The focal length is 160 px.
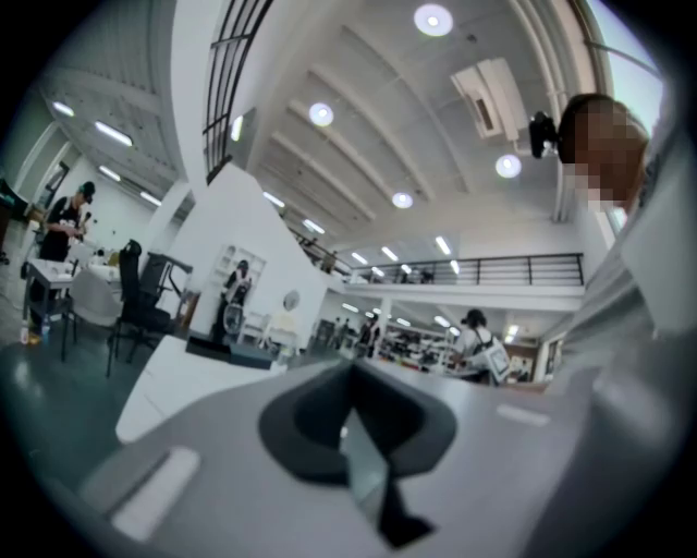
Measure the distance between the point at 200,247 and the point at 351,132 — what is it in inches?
204.19

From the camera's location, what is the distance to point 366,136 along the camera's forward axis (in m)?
4.104

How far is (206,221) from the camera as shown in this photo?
2.742 meters

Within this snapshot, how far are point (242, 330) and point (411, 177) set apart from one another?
21.539 feet

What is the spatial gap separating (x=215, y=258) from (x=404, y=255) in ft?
26.069

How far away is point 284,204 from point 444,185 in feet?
23.334

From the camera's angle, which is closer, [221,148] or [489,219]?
[221,148]

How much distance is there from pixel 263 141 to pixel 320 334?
26.241ft

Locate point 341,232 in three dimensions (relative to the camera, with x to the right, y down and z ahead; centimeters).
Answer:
(-48.8, -258.8, 904.6)

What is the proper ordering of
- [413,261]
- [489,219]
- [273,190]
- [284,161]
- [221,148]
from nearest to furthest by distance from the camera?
1. [221,148]
2. [489,219]
3. [284,161]
4. [273,190]
5. [413,261]

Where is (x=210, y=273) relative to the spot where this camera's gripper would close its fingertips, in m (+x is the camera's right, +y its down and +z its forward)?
(-2.845, -0.166, 2.648)

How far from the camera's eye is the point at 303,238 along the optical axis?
5.990 metres

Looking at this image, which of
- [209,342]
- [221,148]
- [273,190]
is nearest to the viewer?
[209,342]

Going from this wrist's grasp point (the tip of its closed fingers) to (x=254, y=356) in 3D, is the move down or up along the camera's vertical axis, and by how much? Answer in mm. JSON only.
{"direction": "down", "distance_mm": 367}

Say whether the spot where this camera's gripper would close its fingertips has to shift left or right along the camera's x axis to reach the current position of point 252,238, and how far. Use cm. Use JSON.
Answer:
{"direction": "left", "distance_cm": 223.8}

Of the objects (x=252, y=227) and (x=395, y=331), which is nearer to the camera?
(x=252, y=227)

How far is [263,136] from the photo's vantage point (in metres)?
3.844

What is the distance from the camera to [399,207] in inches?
249.74

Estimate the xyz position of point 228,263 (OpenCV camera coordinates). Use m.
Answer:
(-2.554, -0.321, 2.977)

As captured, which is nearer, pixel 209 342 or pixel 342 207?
pixel 209 342

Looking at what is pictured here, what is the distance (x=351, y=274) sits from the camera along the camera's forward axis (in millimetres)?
7570

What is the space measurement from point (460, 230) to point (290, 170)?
6736 millimetres

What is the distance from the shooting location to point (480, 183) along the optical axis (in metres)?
3.804

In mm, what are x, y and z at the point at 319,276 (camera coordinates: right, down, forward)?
(-875, -64, 4662)

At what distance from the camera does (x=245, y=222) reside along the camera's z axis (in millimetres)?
3273

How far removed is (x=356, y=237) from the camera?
7898 mm

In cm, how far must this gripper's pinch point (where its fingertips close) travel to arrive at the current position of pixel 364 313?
861.2
